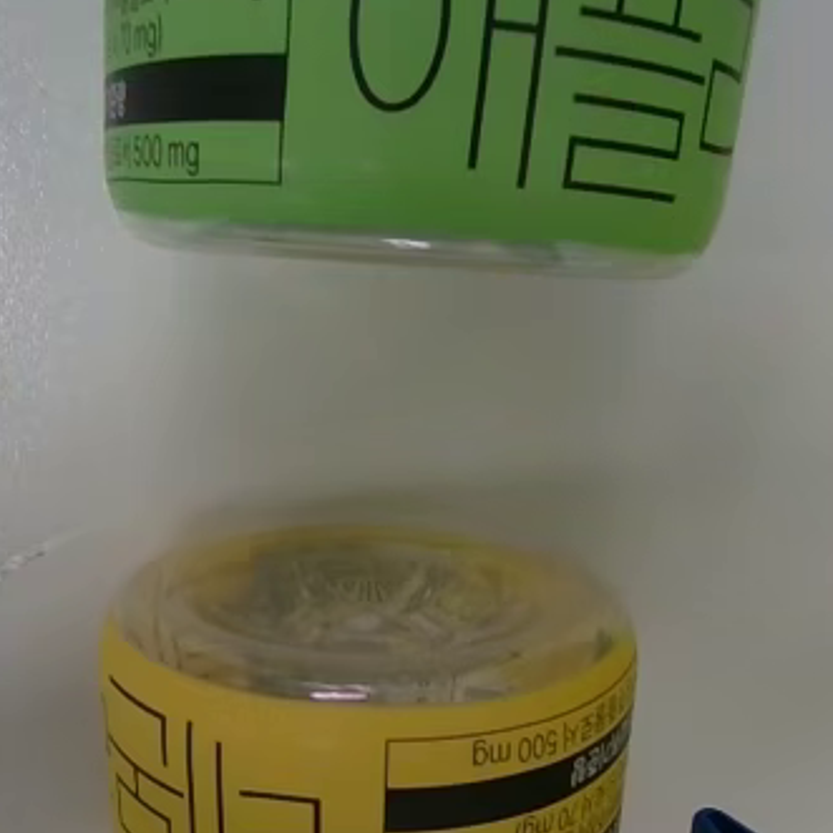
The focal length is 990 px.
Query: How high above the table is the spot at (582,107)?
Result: 6.4 cm
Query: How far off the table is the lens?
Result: 14.0 cm
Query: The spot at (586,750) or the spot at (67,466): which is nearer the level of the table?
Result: the spot at (67,466)
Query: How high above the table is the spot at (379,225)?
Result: 6.1 cm
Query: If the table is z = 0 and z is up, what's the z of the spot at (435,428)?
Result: 0.0 cm
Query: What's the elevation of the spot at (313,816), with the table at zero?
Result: 6.2 cm
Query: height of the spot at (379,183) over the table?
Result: 6.1 cm
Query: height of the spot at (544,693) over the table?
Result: 6.2 cm
